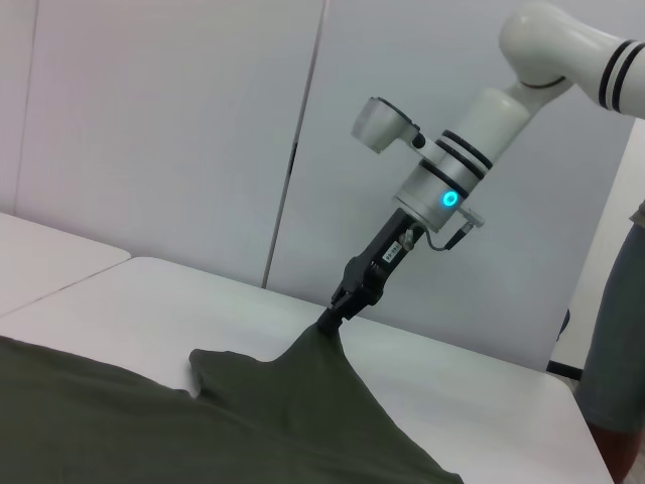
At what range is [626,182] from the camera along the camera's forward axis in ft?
6.533

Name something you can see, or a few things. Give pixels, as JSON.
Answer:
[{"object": "glowing blue ring", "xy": [447, 198]}]

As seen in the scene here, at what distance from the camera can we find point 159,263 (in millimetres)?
834

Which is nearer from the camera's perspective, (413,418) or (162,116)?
(413,418)

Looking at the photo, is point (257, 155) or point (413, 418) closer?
point (413, 418)

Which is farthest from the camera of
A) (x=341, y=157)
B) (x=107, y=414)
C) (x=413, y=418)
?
(x=341, y=157)

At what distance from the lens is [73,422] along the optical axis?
45.1 cm

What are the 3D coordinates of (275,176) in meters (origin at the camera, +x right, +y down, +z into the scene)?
(-0.052, -0.091, 0.808)

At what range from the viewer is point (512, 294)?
786 mm

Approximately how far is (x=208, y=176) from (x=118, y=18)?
0.228 m

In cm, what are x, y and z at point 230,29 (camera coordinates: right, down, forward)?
(-10.6, -27.1, 77.3)

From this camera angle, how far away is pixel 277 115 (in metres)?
0.788

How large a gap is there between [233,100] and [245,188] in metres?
0.114

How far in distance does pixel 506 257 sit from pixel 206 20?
481 millimetres

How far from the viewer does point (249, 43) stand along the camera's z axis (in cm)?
77.3

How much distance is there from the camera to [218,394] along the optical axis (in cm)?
52.8

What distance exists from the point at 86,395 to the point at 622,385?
0.833 m

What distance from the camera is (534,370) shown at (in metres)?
0.793
